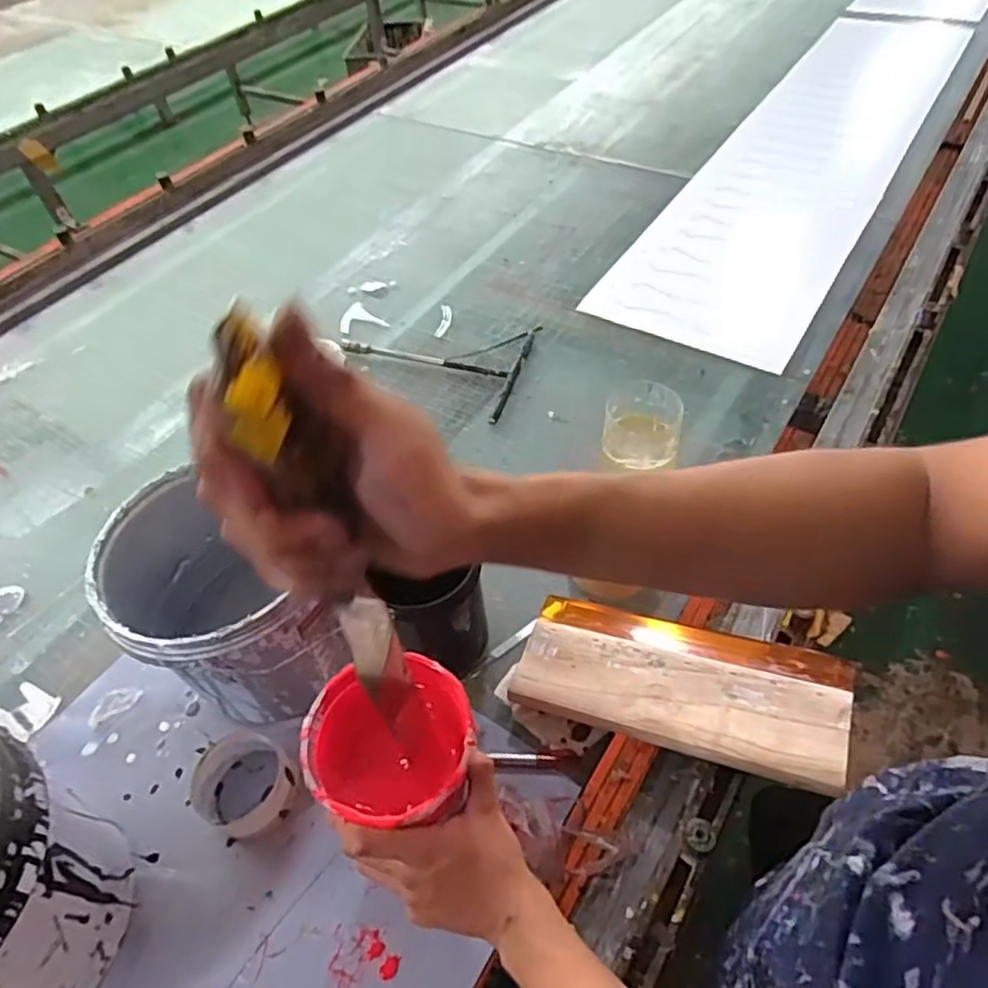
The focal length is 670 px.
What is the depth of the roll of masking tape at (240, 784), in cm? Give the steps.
Edge pixels: (278, 744), (214, 826)
True span ≈ 9.6 cm
Apparent span = √((278 − 214)² + (826 − 744)²) = 104 px
Distance = focal length × true span / apparent span = 670 × 9.6 / 104 = 61.8 cm
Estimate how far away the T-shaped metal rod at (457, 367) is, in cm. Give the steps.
Edge pixels: (338, 345), (541, 329)
True span ≈ 30.6 cm
Apparent span = √((541 − 338)² + (345 − 329)²) = 204 px
Distance = focal length × true span / apparent span = 670 × 30.6 / 204 = 100.5 cm
